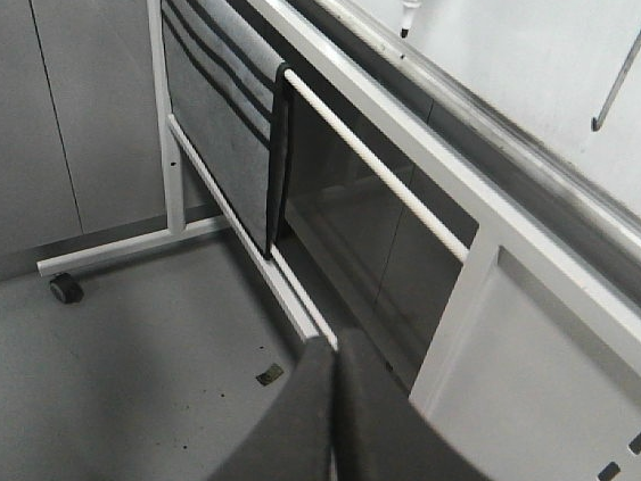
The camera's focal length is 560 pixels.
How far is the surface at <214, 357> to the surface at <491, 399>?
approx. 853 mm
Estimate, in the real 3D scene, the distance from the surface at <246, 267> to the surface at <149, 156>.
approx. 371 mm
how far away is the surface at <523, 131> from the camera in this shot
approx. 320 mm
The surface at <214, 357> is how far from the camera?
approx. 1193 mm
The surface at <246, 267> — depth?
approx. 1374 mm
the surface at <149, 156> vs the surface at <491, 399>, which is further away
the surface at <149, 156>
